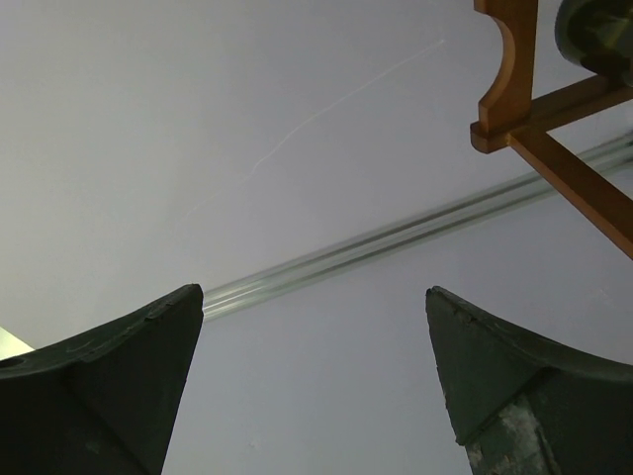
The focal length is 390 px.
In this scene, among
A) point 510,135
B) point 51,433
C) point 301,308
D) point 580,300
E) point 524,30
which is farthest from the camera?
point 301,308

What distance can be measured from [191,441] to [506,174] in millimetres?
539

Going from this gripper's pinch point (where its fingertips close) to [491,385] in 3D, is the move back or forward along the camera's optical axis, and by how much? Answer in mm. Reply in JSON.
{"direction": "back", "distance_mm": 56}

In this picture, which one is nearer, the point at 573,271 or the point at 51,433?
the point at 51,433

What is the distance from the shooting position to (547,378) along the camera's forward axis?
0.231 ft

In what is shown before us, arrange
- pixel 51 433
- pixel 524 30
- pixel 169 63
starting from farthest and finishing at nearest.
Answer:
1. pixel 169 63
2. pixel 524 30
3. pixel 51 433

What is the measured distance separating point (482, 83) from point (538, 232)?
201 millimetres

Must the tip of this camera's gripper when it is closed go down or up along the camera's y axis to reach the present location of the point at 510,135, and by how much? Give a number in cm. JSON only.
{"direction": "up", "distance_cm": 10.4}

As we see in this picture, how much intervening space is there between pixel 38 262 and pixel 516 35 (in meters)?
0.587

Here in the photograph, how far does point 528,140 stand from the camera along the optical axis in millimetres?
298

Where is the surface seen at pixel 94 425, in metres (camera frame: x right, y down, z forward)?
(-0.045, 0.037, 0.076)

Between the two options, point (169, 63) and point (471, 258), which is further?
point (471, 258)

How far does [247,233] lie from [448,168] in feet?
0.921

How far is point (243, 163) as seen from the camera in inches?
17.99

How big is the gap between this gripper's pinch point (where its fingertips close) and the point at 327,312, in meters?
0.381

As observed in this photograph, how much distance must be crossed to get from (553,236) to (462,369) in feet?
1.483

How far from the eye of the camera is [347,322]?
1.645 feet

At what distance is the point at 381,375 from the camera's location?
0.439m

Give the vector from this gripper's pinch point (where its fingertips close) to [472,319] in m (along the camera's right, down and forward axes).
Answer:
(0.044, 0.002, -0.044)

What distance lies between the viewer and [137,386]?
94 millimetres

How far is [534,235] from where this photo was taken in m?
0.492

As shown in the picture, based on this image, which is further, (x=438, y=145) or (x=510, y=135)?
(x=438, y=145)

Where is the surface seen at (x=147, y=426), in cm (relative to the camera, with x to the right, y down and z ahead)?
(-4.5, 4.9, 10.1)

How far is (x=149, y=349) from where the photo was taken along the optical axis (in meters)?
0.101

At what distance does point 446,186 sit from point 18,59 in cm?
49.5

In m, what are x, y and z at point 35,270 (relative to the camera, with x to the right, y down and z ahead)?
(-0.379, 0.040, 0.510)

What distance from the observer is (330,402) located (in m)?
0.438
